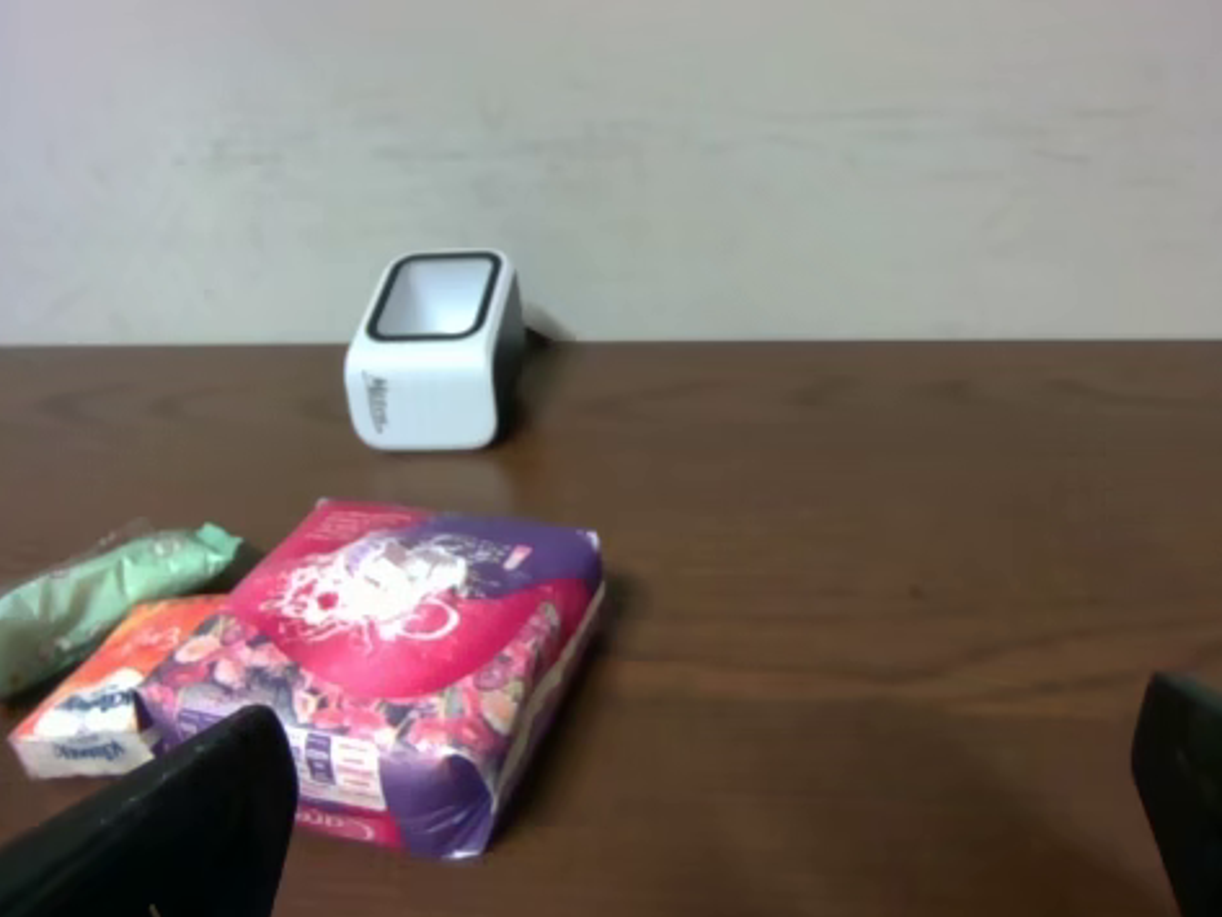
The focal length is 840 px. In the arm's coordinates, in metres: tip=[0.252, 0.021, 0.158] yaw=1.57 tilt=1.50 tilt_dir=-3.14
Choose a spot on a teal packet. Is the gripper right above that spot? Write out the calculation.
Teal packet: pixel (32, 623)
Spot straight below the gripper: below the picture
Error right in the picture: about -0.268 m
Error up in the picture: about 0.189 m
Picture right, in the arm's axes = (cos(yaw), sin(yaw)) = (cos(1.57), sin(1.57)) = (0.001, 1.000)
Picture up, in the arm's axes = (-sin(yaw), cos(yaw)) = (-1.000, 0.001)
Move = error right * picture right + error up * picture up = -0.268 * (0.001, 1.000) + 0.189 * (-1.000, 0.001) = (-0.189, -0.268) m
New position = tip + move = (0.252, 0.021) + (-0.189, -0.268) = (0.063, -0.247) m
Distance to move = sqrt((-0.189)^2 + (-0.268)^2) = 0.328 m
Lined up (within 0.02 m)? 0.328 >= 0.02, so no
